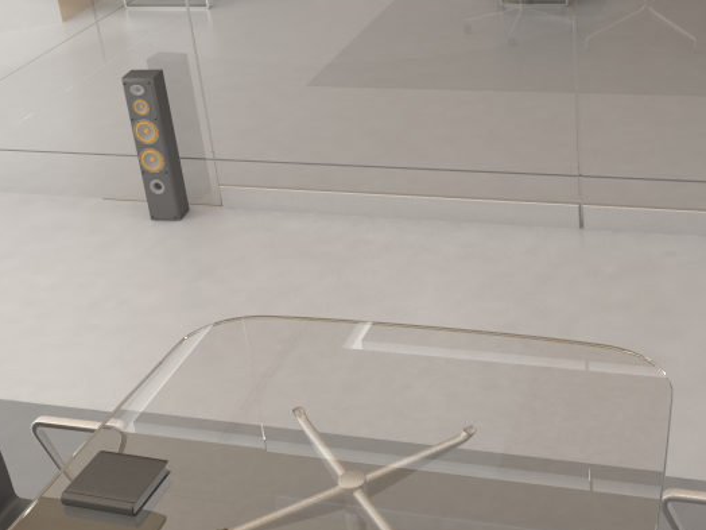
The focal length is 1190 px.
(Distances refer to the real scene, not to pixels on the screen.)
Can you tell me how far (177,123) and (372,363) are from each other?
2784 millimetres

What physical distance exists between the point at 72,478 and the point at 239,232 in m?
2.70

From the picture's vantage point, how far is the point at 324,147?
5344mm

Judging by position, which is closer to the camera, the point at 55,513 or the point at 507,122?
the point at 55,513

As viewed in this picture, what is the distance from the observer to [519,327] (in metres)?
4.48

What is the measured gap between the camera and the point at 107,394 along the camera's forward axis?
4.43 m

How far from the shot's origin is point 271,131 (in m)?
5.40

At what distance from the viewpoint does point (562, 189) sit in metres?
5.04

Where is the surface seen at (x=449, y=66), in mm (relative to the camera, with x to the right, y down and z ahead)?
(401, -827, 4938)

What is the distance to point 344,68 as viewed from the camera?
5110 mm

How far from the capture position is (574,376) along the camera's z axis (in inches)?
115

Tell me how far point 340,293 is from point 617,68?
144cm

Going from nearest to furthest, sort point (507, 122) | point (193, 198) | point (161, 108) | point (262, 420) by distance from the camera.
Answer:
1. point (262, 420)
2. point (507, 122)
3. point (161, 108)
4. point (193, 198)

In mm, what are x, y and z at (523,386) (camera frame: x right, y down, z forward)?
(415, 294, 2907)

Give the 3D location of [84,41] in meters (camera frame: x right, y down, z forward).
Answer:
(-1.23, -1.03, 5.51)

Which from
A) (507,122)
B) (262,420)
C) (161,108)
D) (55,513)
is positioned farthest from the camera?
(161,108)

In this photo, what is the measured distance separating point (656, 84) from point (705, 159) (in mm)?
377

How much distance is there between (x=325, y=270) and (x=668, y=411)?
8.09 ft

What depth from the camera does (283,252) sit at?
523 cm

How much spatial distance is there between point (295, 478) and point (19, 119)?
12.1ft

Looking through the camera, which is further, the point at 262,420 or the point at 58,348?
the point at 58,348

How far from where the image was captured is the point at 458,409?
286cm

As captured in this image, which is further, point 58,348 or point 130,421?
point 58,348
